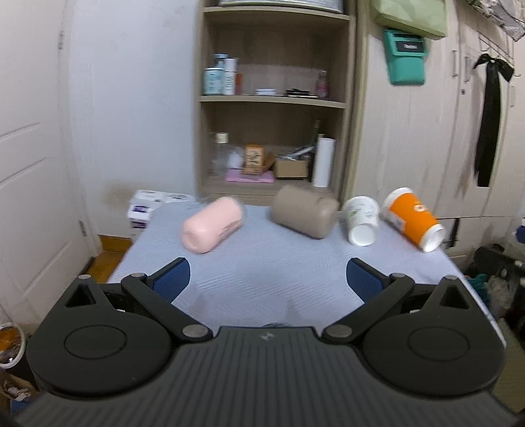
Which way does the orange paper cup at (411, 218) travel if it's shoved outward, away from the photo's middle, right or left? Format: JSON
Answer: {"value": "right"}
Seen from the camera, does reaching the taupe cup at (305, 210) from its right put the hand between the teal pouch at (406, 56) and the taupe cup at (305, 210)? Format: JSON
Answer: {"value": "yes"}
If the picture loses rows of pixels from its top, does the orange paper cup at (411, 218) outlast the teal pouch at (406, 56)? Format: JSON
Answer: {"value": "yes"}
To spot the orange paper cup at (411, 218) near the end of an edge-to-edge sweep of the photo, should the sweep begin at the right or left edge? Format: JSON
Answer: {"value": "left"}
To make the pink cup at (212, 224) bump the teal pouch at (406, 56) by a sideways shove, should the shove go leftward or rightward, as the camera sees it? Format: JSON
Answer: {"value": "rightward"}
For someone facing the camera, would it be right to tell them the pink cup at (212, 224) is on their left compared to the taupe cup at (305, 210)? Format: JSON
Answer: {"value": "no"}
